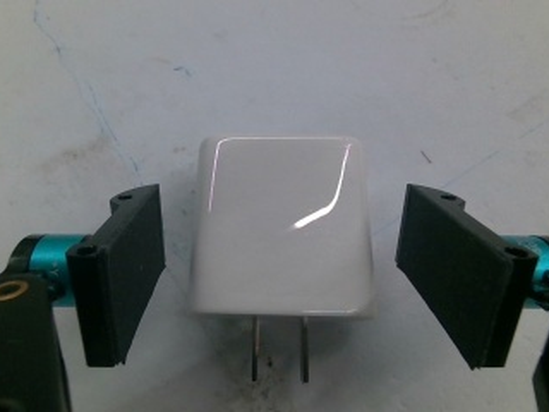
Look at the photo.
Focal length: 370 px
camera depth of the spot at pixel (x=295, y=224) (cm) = 10.0
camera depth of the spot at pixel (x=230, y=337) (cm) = 11.3
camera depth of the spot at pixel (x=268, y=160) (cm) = 10.5
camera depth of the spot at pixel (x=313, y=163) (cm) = 10.5
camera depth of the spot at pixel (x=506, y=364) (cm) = 11.4
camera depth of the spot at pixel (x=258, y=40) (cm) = 15.1
